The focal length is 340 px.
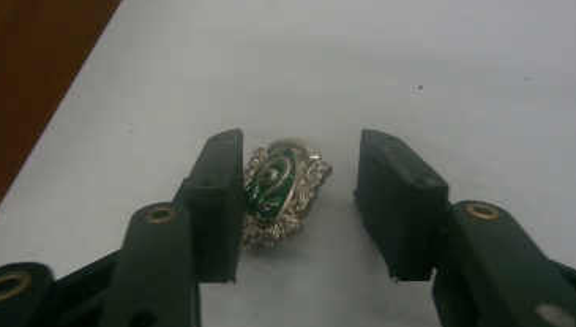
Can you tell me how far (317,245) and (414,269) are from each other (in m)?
0.035

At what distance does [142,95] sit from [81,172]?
3.8 cm

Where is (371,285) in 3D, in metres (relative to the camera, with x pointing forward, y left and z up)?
(0.101, -0.024, -0.035)

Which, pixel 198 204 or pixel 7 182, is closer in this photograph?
pixel 198 204

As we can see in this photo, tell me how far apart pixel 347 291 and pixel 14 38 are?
0.141 metres

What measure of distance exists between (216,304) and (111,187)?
0.057 m

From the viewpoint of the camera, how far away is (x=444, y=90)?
0.126m

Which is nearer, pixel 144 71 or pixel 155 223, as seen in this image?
pixel 155 223

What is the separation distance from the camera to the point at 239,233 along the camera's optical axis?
0.087 metres

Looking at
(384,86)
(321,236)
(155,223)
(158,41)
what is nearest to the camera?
(155,223)

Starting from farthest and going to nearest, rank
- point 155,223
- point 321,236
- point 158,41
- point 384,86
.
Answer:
point 158,41 > point 384,86 > point 321,236 > point 155,223

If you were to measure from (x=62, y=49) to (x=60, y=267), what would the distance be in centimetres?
8.7

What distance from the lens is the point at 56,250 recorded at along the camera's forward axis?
11.3 cm

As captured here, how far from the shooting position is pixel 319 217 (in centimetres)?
11.1

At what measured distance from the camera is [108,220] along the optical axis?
116 mm

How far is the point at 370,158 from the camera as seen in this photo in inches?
3.55

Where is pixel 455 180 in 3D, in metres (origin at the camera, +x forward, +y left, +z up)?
(0.112, -0.054, -0.006)

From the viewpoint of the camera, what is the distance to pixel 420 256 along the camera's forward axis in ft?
0.252

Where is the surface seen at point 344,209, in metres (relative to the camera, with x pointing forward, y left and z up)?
(0.111, -0.018, -0.015)

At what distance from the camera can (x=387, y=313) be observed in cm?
9.7

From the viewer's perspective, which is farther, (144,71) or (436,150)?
(144,71)

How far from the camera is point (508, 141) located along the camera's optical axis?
0.381 ft

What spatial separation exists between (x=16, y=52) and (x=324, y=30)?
116 millimetres
